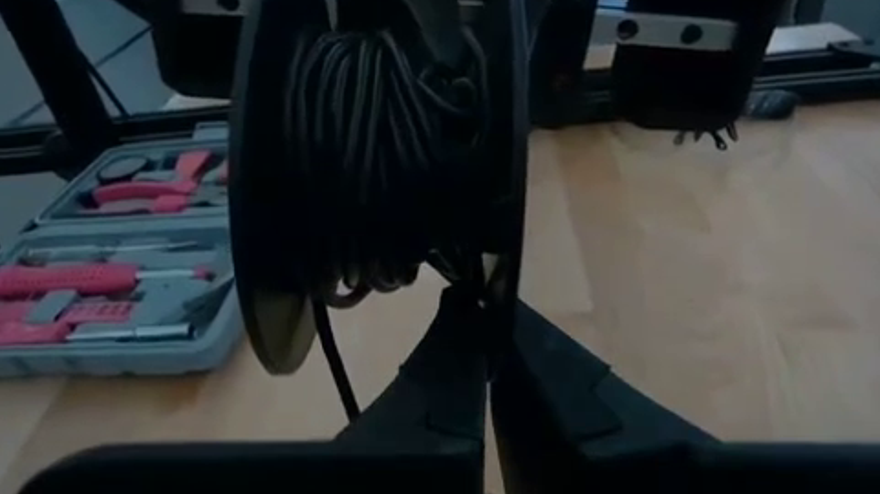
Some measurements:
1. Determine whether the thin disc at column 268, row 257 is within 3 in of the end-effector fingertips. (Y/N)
Y
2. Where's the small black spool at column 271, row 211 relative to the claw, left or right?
Left
